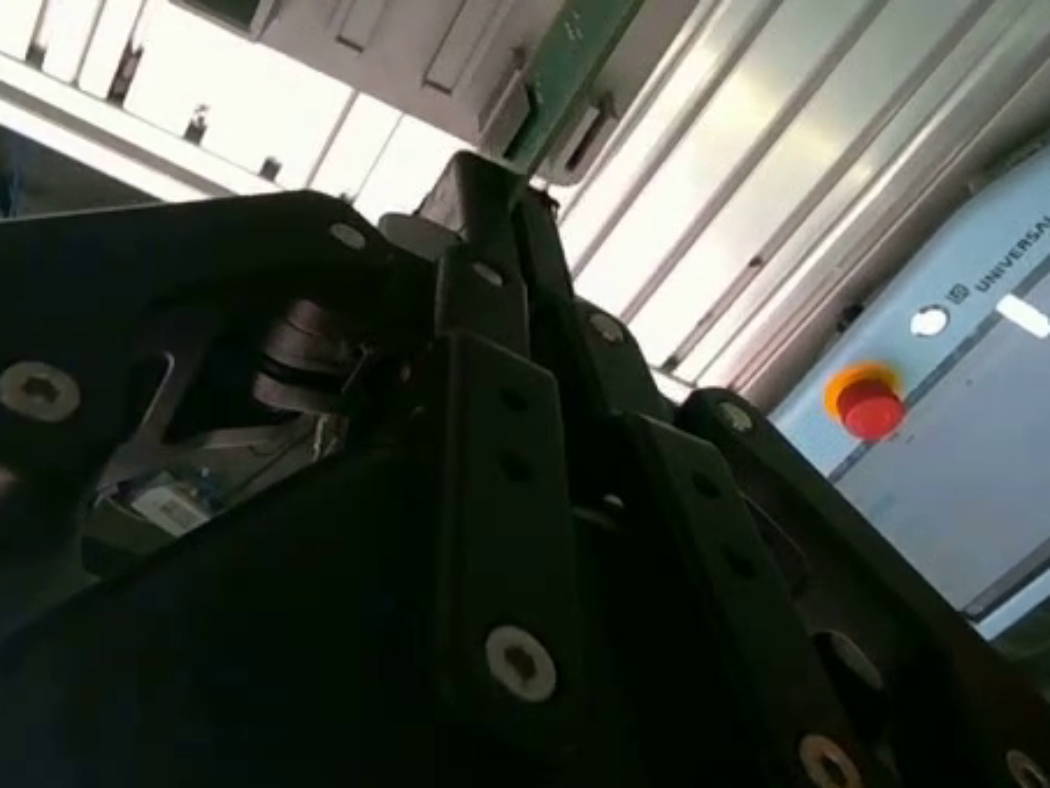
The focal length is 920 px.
Prompt: Let's figure out how wide the red button is.
Response: 1.2 in

